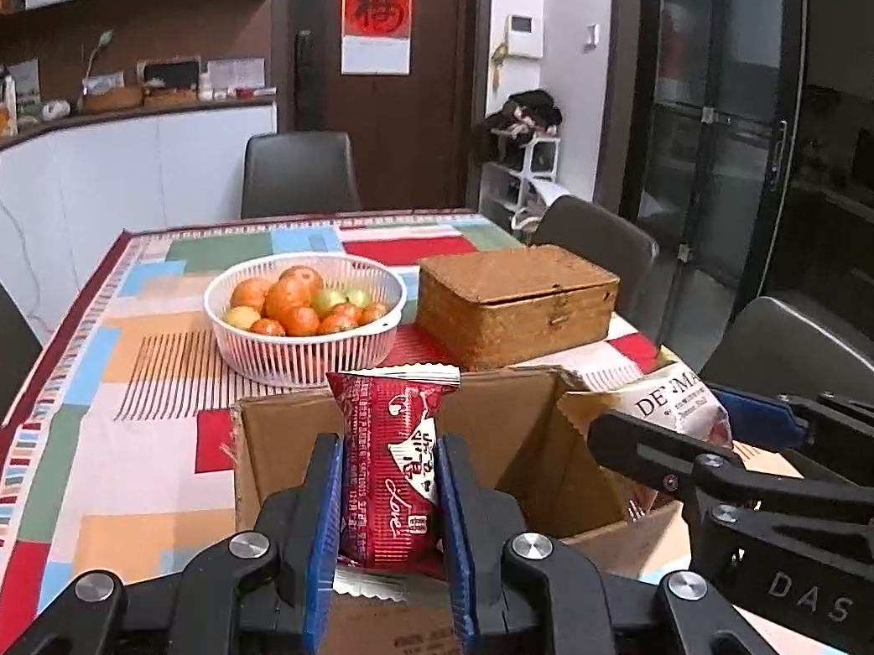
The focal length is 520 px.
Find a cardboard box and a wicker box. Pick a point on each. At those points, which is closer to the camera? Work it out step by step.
Cardboard box: at (528, 450), depth ~ 38.8 cm
Wicker box: at (500, 310), depth ~ 59.4 cm
Depths: 38.8 < 59.4
Closer to the camera: cardboard box
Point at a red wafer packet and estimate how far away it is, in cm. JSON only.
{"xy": [387, 530], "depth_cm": 10.1}
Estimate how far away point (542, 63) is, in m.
2.21
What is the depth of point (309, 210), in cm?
167.5
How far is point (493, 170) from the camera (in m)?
2.35
